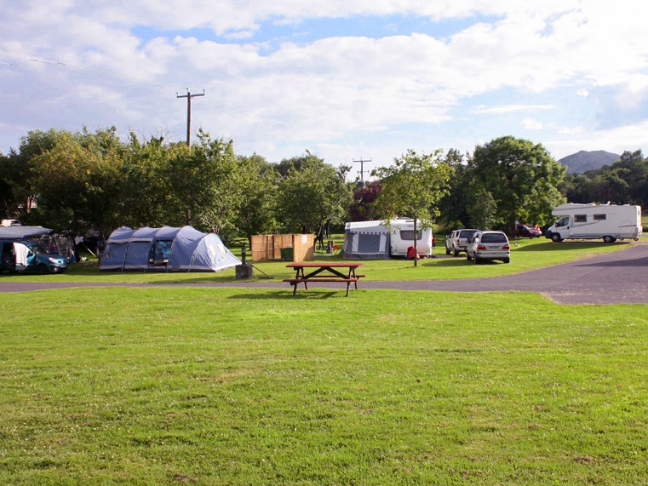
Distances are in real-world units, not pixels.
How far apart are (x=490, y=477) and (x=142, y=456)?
9.45ft

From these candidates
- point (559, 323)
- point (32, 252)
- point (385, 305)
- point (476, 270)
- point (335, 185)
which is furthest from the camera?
point (335, 185)

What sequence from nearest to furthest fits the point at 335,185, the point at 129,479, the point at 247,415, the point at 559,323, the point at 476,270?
the point at 129,479 → the point at 247,415 → the point at 559,323 → the point at 476,270 → the point at 335,185

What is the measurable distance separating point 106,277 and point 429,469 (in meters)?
25.3

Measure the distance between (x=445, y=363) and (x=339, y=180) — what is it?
4009 cm

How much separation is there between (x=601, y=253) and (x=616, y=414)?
32.5 m

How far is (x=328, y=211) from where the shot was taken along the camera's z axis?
45.9 meters

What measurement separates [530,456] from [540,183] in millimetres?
55040

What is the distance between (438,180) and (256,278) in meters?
11.9

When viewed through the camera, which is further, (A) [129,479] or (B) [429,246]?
(B) [429,246]

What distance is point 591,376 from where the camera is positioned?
6.92 meters

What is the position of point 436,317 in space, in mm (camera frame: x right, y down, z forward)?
(2247, 1482, 11637)

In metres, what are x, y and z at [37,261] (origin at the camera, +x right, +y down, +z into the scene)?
(-15.04, 0.98, 30.28)

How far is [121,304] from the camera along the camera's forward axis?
14341 mm

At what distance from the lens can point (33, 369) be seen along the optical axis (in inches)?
309

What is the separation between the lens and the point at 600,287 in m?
16.9

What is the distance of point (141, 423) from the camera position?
572 centimetres

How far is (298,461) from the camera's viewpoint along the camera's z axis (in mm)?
4774

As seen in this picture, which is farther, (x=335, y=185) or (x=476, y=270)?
(x=335, y=185)

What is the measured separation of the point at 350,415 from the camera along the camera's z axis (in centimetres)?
577

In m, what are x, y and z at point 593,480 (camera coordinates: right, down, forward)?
(2.02, 1.78, 4.39)

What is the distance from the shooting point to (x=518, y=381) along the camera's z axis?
679 centimetres
